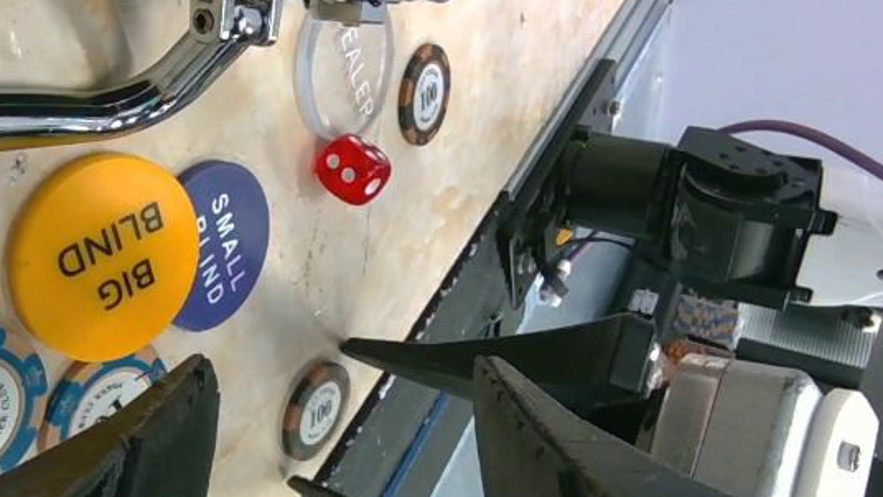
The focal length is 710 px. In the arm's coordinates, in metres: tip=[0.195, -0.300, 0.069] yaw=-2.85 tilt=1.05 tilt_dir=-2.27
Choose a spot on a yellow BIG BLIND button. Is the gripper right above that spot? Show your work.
Yellow BIG BLIND button: pixel (102, 247)
Where the gripper would land: (160, 313)
Gap right in the image ≈ -0.015 m
Gap up in the image ≈ 0.021 m
Image right, in the arm's axes = (cos(yaw), sin(yaw)) = (cos(-2.85), sin(-2.85)) = (-0.958, -0.287)
Image up, in the arm's axes = (-sin(yaw), cos(yaw)) = (0.287, -0.958)
Move = gap right × image right + gap up × image up = -0.015 × (-0.958, -0.287) + 0.021 × (0.287, -0.958) = (0.020, -0.016) m
Goal = tip + move = (0.195, -0.300) + (0.020, -0.016) = (0.215, -0.316) m
Length of the move = √(0.020² + (-0.016)²) = 0.026 m
Lined up (within 0.02 m)? 0.026 ≥ 0.02, so no
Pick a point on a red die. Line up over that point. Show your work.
Red die: pixel (350, 165)
Where the gripper would land: (160, 313)
Gap right in the image ≈ 0.078 m
Gap up in the image ≈ 0.025 m
Image right, in the arm's axes = (cos(yaw), sin(yaw)) = (cos(-2.85), sin(-2.85)) = (-0.958, -0.287)
Image up, in the arm's axes = (-sin(yaw), cos(yaw)) = (0.287, -0.958)
Move = gap right × image right + gap up × image up = 0.078 × (-0.958, -0.287) + 0.025 × (0.287, -0.958) = (-0.068, -0.046) m
Goal = tip + move = (0.195, -0.300) + (-0.068, -0.046) = (0.127, -0.346) m
Length of the move = √((-0.068)² + (-0.046)²) = 0.082 m
Already lined up (within 0.02 m)? 0.082 ≥ 0.02, so no
